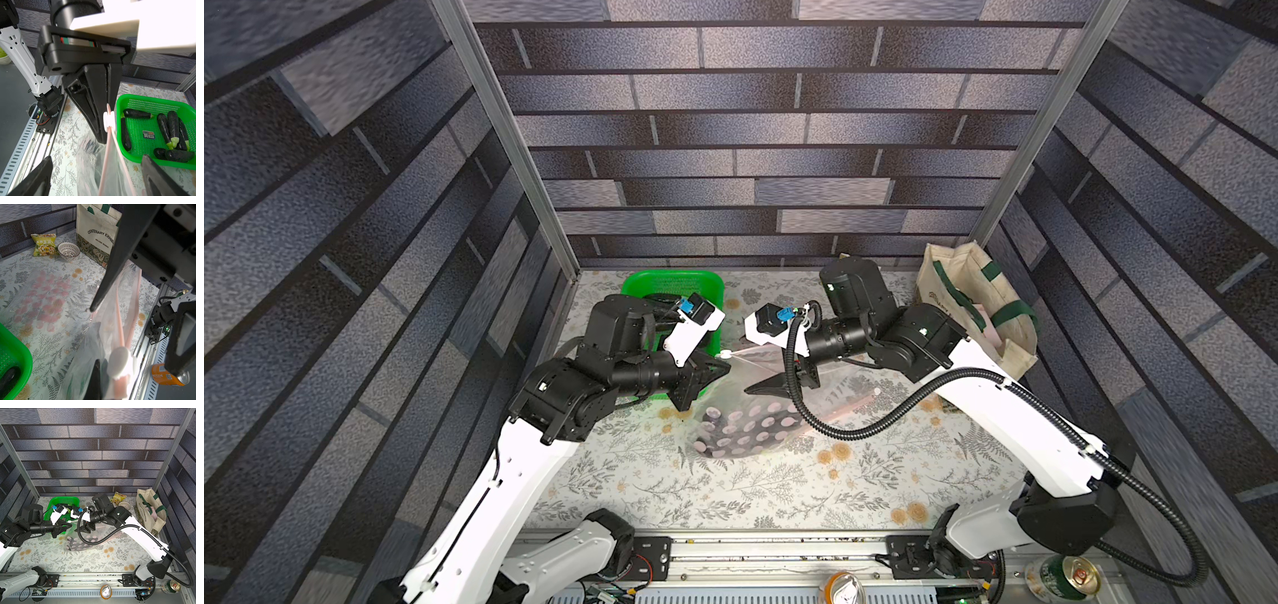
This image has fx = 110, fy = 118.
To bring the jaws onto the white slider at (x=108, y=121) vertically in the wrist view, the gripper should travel 2.0cm up.
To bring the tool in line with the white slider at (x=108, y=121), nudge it right.
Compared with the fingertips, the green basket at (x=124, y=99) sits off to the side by 12.7cm right.
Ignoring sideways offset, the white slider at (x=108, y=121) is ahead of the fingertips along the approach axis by 2.7cm.
